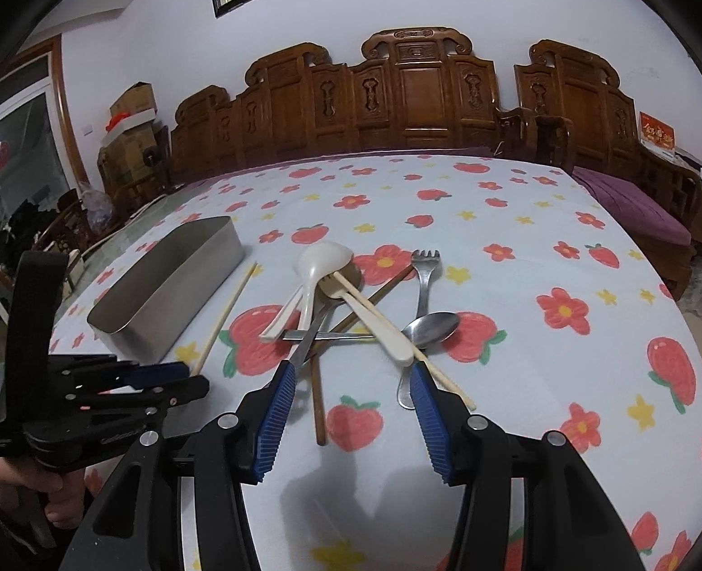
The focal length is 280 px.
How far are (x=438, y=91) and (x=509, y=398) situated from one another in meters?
1.325

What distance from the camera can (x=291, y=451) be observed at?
0.145m

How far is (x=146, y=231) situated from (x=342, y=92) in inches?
43.53

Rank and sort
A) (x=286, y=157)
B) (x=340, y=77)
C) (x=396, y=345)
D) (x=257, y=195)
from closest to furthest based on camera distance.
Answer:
(x=396, y=345) → (x=257, y=195) → (x=340, y=77) → (x=286, y=157)

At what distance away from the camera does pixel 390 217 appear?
0.361 meters

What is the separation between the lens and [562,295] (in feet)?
0.667

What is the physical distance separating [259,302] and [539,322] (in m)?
0.256

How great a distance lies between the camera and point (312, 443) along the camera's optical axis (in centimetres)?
14.8

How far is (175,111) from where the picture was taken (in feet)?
4.839

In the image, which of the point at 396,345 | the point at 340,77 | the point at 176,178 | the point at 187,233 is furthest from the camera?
the point at 176,178

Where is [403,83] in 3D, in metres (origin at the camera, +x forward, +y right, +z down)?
(1.040, 0.241, -0.953)

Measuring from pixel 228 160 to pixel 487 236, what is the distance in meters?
1.693

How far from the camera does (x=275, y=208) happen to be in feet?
1.524

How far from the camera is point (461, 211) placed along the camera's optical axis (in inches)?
13.82

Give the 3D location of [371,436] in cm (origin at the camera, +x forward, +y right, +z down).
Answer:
(14.7, 1.2, 8.9)

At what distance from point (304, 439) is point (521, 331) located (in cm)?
17.6

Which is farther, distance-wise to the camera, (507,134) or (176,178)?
(176,178)

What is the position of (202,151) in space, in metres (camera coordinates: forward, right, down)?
(1.537, -1.006, -0.923)

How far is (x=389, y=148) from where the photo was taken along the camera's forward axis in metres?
1.201

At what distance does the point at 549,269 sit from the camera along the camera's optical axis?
9.16 inches

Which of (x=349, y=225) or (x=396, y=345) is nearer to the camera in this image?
(x=396, y=345)

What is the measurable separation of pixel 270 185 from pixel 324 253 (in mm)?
443

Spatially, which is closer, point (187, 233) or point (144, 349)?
point (144, 349)
